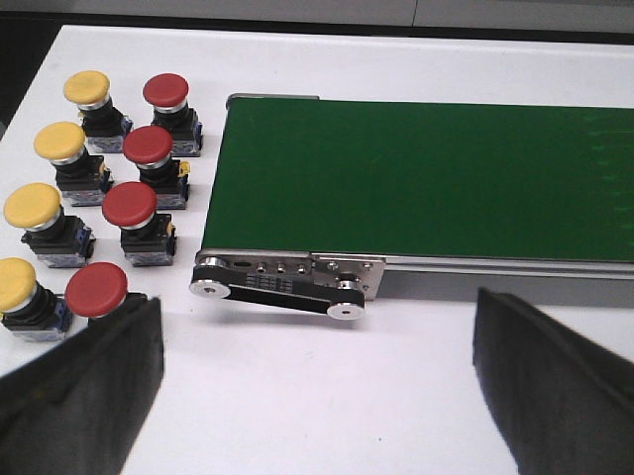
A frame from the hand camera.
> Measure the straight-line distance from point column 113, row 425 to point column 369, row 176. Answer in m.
Around 0.302 metres.
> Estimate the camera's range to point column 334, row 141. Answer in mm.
Estimated at 390 millimetres.
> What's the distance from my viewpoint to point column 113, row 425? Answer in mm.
The depth is 86 millimetres.
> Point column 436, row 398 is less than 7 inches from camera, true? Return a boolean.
false
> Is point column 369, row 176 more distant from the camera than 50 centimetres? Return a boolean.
false
